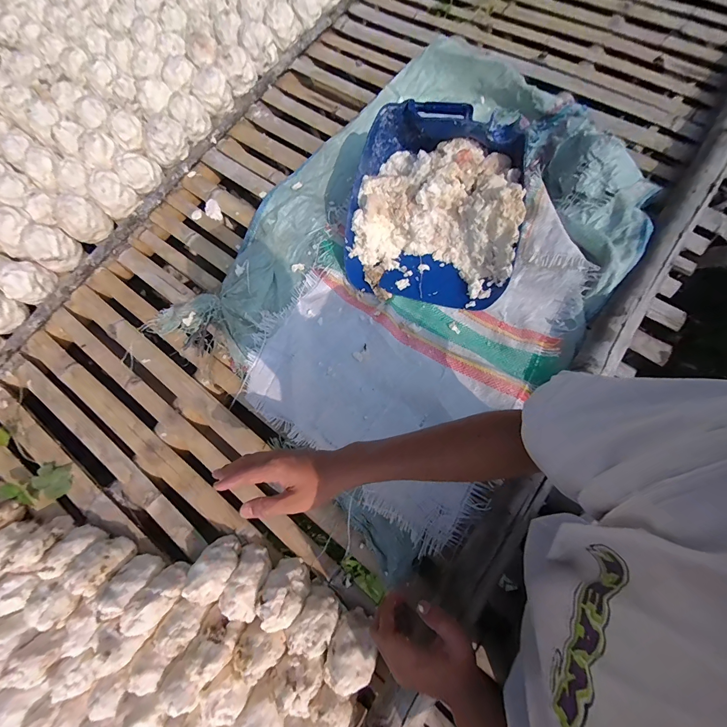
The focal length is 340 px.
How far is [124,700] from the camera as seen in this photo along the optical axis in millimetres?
461

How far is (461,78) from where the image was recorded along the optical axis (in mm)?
768

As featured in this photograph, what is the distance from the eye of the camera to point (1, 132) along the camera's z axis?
77.7cm

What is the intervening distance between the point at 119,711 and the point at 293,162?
1.005 metres

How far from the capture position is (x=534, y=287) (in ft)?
2.072

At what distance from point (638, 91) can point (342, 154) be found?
0.661 metres

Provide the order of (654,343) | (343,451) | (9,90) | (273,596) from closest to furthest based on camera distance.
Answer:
(343,451) → (273,596) → (654,343) → (9,90)

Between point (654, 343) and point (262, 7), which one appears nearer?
point (654, 343)

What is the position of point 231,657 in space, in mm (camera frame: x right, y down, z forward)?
(-176, 392, 459)

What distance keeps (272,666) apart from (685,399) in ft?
1.897

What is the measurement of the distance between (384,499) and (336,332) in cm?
30.6

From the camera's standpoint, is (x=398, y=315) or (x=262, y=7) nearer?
(x=398, y=315)

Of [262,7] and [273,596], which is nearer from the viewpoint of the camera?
[273,596]

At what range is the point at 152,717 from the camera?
447 mm

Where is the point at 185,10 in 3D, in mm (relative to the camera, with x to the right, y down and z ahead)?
(-441, -876, 856)

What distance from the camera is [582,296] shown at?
0.593m

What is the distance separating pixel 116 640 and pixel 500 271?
31.70 inches

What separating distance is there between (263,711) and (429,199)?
791mm

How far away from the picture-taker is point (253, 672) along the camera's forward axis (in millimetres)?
449

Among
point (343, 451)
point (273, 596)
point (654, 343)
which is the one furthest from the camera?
point (654, 343)

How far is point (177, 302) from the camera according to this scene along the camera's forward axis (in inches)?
27.69

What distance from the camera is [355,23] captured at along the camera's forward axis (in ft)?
3.005

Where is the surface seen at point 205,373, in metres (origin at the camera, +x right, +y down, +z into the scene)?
(-0.308, 0.020, 0.671)
